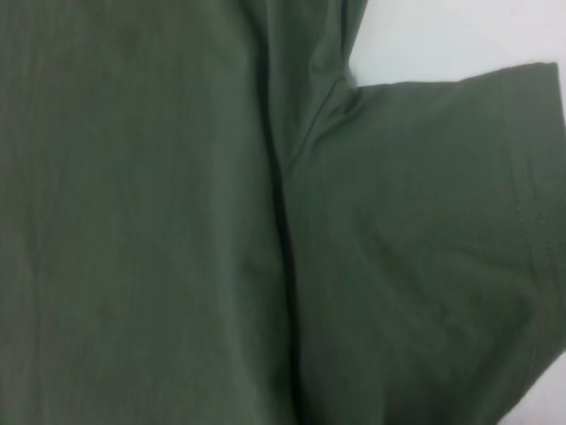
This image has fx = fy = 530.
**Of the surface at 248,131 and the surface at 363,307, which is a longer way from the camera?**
the surface at 248,131

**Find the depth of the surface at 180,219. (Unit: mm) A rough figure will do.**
~267 mm

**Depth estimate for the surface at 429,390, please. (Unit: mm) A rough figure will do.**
~202 mm

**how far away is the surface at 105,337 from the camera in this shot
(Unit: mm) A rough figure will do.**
~272 mm

